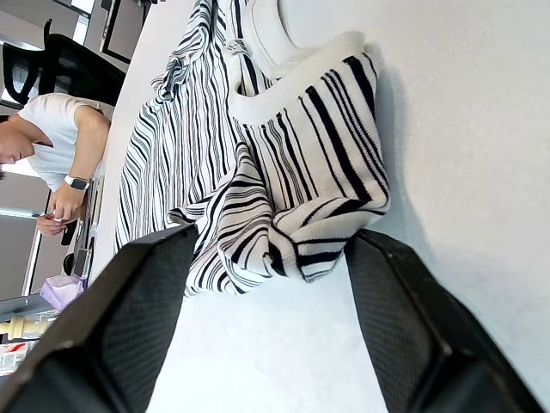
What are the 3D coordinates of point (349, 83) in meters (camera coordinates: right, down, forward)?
(0.030, -0.057, 0.107)

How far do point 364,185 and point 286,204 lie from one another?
39mm

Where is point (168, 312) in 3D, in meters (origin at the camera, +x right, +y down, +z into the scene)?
(-0.033, 0.028, 0.079)

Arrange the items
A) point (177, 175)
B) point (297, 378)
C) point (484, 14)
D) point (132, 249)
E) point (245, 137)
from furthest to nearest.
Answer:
point (177, 175), point (245, 137), point (297, 378), point (484, 14), point (132, 249)

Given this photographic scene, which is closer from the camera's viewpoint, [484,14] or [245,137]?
[484,14]

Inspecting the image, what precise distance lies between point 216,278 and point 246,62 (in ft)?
0.542

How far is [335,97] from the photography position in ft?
0.361

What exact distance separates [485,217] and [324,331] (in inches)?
2.97

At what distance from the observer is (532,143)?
0.077 m

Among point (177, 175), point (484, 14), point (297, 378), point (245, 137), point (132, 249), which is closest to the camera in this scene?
point (132, 249)

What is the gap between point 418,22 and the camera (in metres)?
0.109

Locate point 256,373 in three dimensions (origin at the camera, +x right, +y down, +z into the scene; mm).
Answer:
(-12, 85, 145)

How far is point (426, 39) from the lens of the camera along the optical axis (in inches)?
4.13

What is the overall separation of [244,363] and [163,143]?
291 millimetres

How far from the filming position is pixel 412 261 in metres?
0.065

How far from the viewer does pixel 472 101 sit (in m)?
0.090

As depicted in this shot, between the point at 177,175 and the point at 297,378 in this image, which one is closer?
the point at 297,378

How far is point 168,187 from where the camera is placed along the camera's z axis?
28.9cm

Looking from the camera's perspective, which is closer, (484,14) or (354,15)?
(484,14)

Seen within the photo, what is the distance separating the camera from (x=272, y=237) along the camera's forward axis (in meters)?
0.095

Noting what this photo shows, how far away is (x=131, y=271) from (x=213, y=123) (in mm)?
192

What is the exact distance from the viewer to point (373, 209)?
0.093 metres
